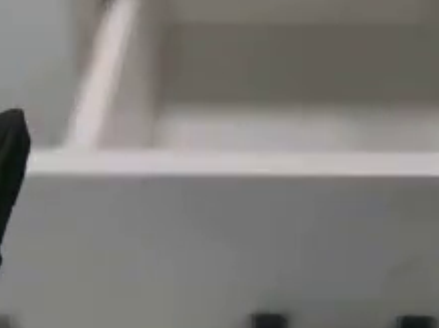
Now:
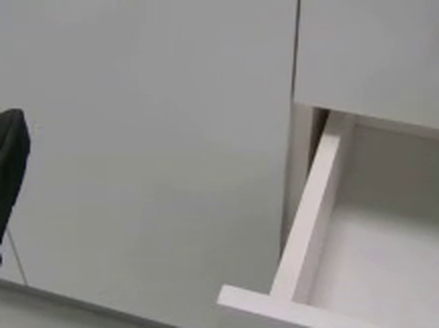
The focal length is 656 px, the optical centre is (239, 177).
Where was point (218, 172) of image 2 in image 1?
out of view
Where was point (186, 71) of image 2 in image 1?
out of view
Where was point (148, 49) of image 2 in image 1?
out of view
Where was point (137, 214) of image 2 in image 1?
out of view
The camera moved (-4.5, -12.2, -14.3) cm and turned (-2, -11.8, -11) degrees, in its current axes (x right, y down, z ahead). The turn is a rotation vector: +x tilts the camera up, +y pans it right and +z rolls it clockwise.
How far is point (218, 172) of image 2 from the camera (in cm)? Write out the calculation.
In image 1: out of view, so can't triangulate
Depth ~ 70.7 cm
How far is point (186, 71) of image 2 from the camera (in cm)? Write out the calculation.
In image 1: out of view, so can't triangulate
Depth ~ 63.5 cm
